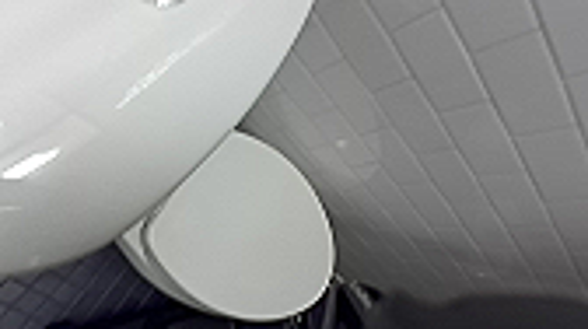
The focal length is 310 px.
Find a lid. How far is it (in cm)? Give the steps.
Location: (246, 229)
Edge pixels: (184, 300), (306, 185)
Apparent size = √((306 − 184)² + (300 − 185)²) = 168 px
True size ≈ 37.0 cm
Distance from the camera = focal length × true size ÷ apparent size = 310 × 37.0 ÷ 168 = 68.3 cm
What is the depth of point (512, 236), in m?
0.621
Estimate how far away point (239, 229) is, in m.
0.667
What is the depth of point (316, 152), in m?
0.727
